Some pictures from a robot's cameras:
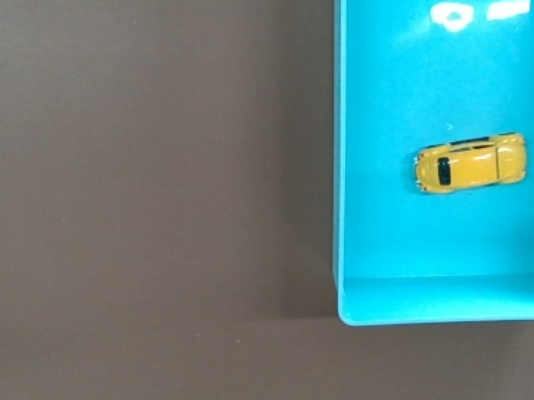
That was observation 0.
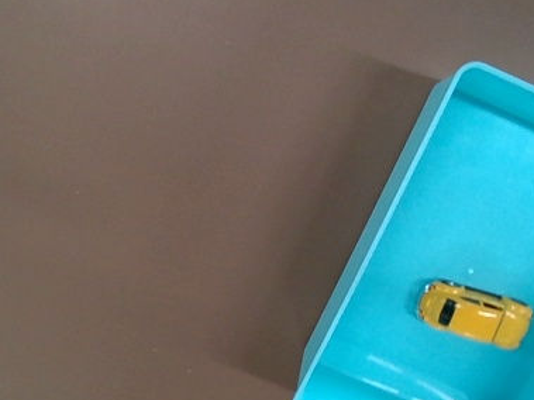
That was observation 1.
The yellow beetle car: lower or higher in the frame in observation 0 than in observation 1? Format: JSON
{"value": "higher"}

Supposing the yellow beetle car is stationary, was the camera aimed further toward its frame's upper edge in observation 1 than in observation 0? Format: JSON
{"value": "yes"}

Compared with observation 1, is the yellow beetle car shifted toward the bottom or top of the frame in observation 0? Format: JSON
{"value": "top"}

